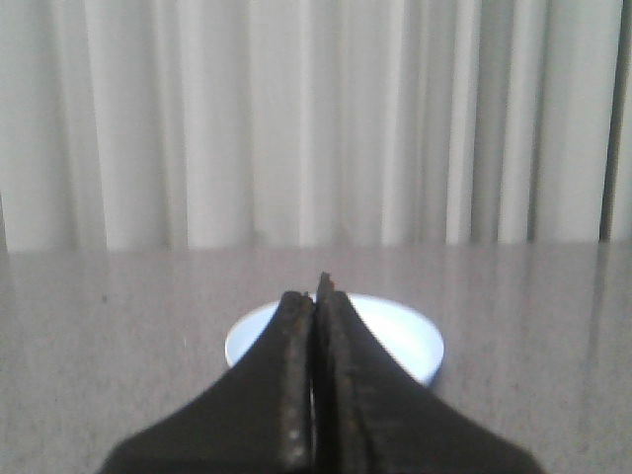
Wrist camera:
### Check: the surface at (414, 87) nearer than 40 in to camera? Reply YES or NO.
YES

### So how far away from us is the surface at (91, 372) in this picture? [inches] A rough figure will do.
I'd estimate 16 in.

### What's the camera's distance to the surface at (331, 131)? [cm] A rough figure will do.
Close to 75 cm.

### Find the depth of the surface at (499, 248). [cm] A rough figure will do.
It's roughly 75 cm from the lens.

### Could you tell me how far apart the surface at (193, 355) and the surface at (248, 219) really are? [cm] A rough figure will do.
Somewhere around 37 cm.

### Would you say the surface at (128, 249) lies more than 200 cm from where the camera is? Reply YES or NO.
NO

